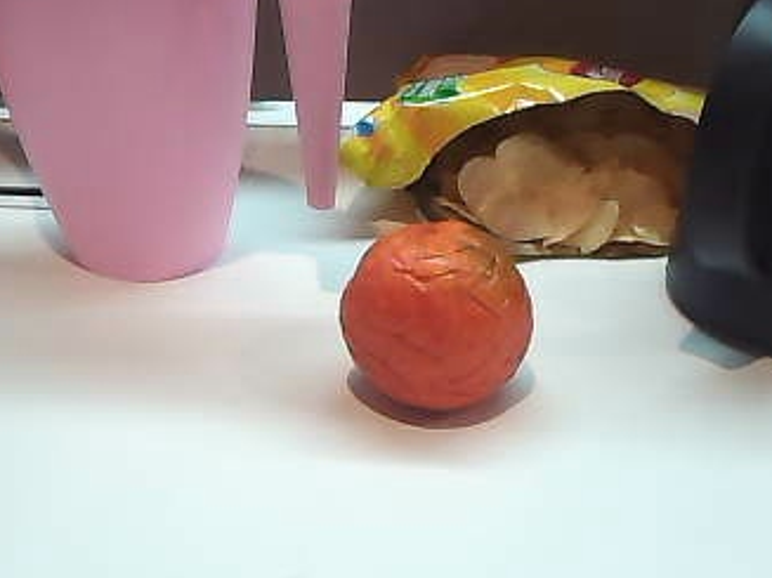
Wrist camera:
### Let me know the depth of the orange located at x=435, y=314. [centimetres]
38.8 centimetres

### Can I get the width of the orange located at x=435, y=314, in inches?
2.8 inches

